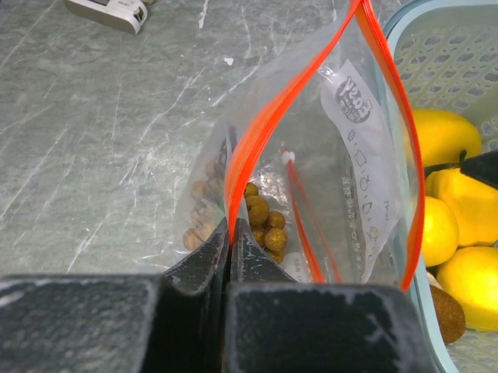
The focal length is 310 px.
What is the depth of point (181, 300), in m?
0.04
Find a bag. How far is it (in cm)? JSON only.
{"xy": [338, 167], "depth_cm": 37.3}
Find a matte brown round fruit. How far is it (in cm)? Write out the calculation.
Position in the image: (258, 209)
Edges: (255, 195), (260, 224)
Size in pixels = √((260 − 255)² + (224 − 195)²) = 29 px
Real size ≈ 2.7 cm
Distance from the camera = focal length × real size / size in pixels = 310 × 2.7 / 29 = 28.9 cm
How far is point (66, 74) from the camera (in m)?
0.39
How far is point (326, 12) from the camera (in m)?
0.43
